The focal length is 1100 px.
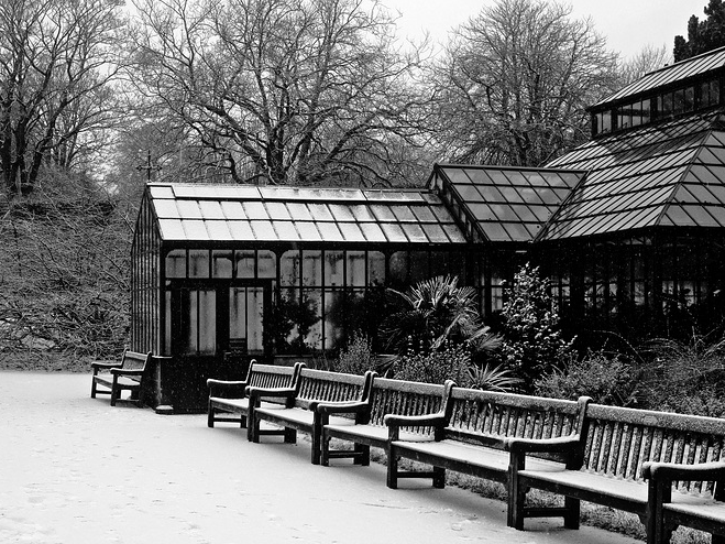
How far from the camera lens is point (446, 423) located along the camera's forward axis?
9.96 m

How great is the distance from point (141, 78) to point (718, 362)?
23.3 metres

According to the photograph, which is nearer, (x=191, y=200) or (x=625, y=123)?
(x=191, y=200)

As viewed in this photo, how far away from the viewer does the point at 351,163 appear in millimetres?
33484

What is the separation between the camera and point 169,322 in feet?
58.9

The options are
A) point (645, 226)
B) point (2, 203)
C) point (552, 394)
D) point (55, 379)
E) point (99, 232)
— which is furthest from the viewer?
point (2, 203)

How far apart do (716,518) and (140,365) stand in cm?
1422

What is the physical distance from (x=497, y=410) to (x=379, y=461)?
248 centimetres

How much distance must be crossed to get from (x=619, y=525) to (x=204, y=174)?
27190mm

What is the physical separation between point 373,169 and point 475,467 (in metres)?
26.2

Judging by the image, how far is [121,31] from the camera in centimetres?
3969

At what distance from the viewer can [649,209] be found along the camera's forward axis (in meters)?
18.3

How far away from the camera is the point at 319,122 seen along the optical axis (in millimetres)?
32989

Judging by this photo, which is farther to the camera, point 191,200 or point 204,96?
point 204,96

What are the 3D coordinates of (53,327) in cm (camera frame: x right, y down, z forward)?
(-805, 145, 2820)

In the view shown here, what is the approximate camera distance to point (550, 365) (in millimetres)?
18409

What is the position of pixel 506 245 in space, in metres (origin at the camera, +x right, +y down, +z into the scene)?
(2.68, -0.50, 20.63)

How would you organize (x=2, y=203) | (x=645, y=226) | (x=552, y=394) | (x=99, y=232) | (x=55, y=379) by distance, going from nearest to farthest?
(x=552, y=394) → (x=645, y=226) → (x=55, y=379) → (x=99, y=232) → (x=2, y=203)

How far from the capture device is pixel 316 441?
451 inches

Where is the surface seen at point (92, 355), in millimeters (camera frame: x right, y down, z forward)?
(-7051, 2172, 28373)

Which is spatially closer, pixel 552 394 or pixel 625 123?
pixel 552 394

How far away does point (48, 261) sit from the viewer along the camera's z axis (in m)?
28.1

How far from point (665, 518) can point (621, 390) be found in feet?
26.8
